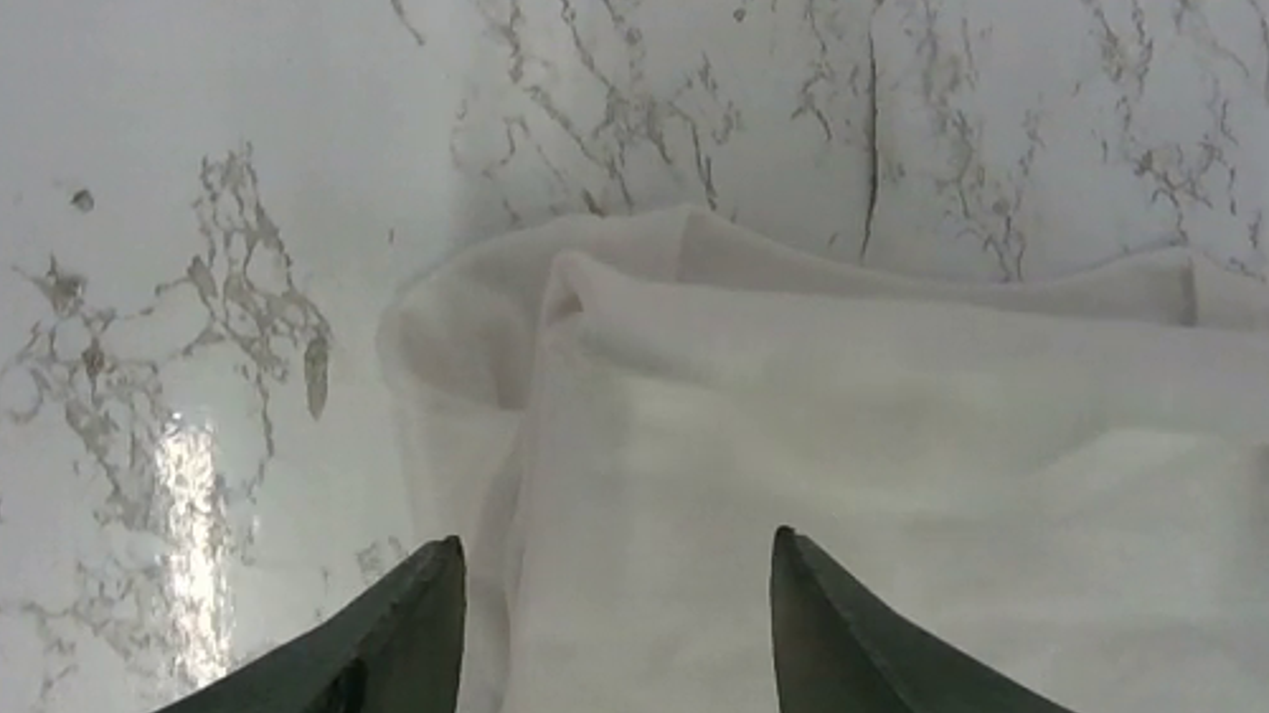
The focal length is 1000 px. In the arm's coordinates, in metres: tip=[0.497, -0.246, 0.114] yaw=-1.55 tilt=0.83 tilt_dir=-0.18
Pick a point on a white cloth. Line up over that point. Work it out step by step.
White cloth: pixel (1128, 483)
Where the gripper would land: (546, 495)
Offset right in the picture ≈ 0.158 m
Offset up in the picture ≈ -0.003 m
Picture right, in the arm's axes = (cos(yaw), sin(yaw)) = (cos(-1.55), sin(-1.55)) = (0.021, -1.000)
Picture up, in the arm's axes = (-sin(yaw), cos(yaw)) = (1.000, 0.021)
Move = offset right × picture right + offset up × picture up = 0.158 × (0.021, -1.000) + (-0.003) × (1.000, 0.021) = (0.000, -0.158) m
New position = tip + move = (0.497, -0.246) + (0.000, -0.158) = (0.497, -0.404) m
Length of the move = √(0.000² + (-0.158)²) = 0.158 m
Lined up already (within 0.02 m)? 0.158 ≥ 0.02, so no
